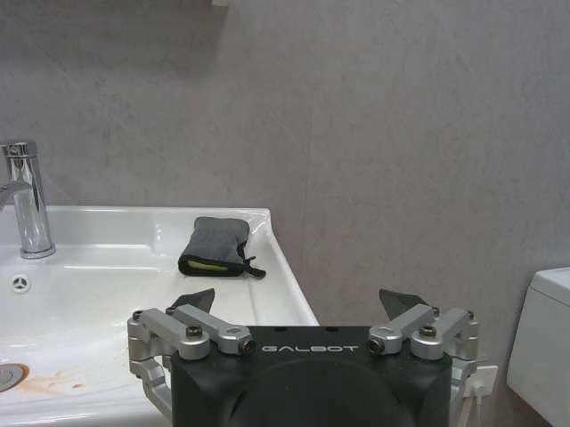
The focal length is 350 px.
Please report the distance between the lens and the tap at 22,198. -> 54.0 centimetres.
I'd like the distance from the camera to point 508,96. -> 74.3 centimetres.
Camera-to-point 379,251 range? -> 78.4 centimetres.
I'm trying to figure out how much farther back point 309,36 is than point 31,159. Any idea? -> 11.2 centimetres.
